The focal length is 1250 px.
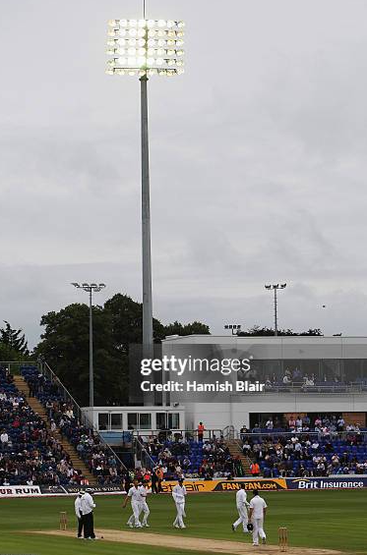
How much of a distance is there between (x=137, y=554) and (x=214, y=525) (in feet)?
43.4

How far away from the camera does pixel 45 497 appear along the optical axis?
75881 millimetres

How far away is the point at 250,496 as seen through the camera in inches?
2685

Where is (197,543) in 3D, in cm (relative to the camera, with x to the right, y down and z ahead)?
(45, 879, 4110)

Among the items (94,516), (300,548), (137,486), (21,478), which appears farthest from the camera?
(21,478)

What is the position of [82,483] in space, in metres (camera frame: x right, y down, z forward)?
(-6.39, 13.03, 78.51)

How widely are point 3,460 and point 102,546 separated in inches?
1608

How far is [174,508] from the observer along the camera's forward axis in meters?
61.3

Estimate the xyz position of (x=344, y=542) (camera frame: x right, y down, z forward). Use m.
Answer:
(5.37, 8.85, 41.53)

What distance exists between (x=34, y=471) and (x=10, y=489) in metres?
3.07

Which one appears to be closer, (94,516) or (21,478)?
(94,516)

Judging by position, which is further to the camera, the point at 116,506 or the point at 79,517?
the point at 116,506

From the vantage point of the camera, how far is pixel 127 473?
252 feet

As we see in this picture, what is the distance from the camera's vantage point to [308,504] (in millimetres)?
65265

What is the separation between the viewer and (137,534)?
44.9m

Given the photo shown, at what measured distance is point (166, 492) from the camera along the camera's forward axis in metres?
76.9

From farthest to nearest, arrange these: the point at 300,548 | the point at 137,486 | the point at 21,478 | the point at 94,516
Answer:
the point at 21,478, the point at 94,516, the point at 137,486, the point at 300,548

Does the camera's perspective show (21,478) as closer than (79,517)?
No

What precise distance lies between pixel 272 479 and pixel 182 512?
32.0 metres

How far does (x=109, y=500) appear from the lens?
7084 centimetres

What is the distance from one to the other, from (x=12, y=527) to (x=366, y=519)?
15.1 metres

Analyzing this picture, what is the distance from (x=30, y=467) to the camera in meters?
79.7

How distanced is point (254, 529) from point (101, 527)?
1117 cm
